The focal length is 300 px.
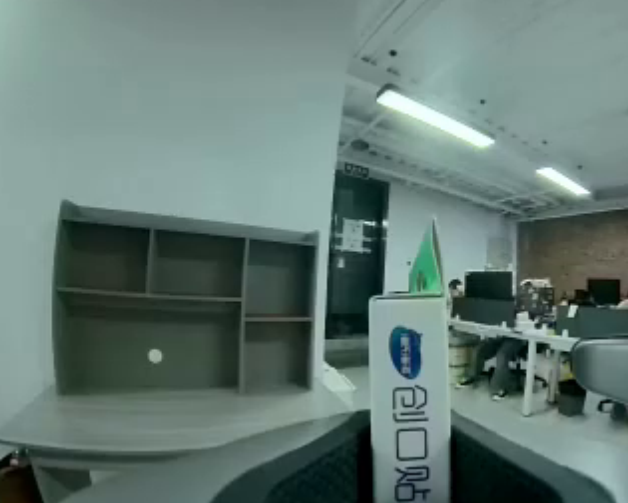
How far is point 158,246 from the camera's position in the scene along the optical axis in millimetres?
1041

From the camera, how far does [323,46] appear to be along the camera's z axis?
128.0cm

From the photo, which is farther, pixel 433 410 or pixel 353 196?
pixel 353 196

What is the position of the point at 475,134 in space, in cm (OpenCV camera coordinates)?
(128.1, -99.7, 217.0)

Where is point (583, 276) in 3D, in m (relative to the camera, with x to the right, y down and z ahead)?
(4.340, 0.359, 3.666)

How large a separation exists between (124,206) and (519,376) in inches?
140.00

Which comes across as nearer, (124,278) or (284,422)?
(284,422)

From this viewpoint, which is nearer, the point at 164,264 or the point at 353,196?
the point at 164,264

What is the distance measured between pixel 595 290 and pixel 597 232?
3.337ft

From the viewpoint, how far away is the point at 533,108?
7.185 feet

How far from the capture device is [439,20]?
1.596 metres

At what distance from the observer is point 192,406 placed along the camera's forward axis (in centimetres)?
88.7

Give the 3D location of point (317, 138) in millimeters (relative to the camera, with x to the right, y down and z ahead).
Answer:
(5, -474, 1256)

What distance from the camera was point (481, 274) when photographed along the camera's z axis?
267.2 centimetres

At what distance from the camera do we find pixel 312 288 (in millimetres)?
1127

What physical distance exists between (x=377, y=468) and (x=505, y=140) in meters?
3.565

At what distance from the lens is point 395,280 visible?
13.962 ft

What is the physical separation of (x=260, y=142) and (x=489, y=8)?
1.635 metres

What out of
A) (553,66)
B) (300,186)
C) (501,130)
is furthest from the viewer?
(501,130)

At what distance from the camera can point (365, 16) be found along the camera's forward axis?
5.657 feet

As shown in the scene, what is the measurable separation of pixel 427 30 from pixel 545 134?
1900mm

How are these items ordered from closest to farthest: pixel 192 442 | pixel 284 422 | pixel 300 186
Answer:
pixel 192 442, pixel 284 422, pixel 300 186

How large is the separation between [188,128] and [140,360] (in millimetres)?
827
